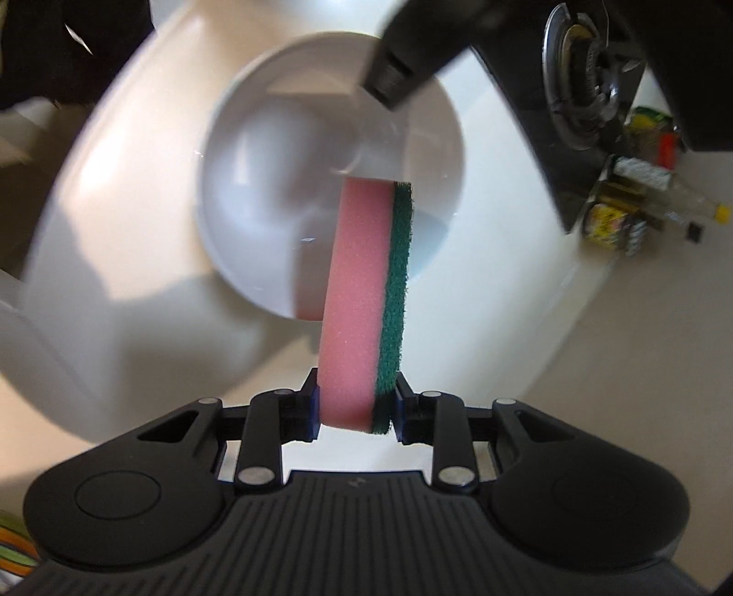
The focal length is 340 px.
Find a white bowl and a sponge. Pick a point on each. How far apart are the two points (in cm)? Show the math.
White bowl: pixel (296, 125), depth ≈ 15.4 cm
Sponge: pixel (367, 276), depth ≈ 11.8 cm
Difference in the image plane ≈ 8.5 cm
Depth difference = 15.4 - 11.8 = 3.6 cm
Distance = √(difference in the image plane² + depth difference²) = √(8.5² + 3.6²) = 9.2 cm
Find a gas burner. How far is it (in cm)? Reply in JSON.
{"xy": [581, 73], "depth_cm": 22.6}
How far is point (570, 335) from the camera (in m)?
0.457
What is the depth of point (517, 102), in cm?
21.4
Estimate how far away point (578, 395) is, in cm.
41.6
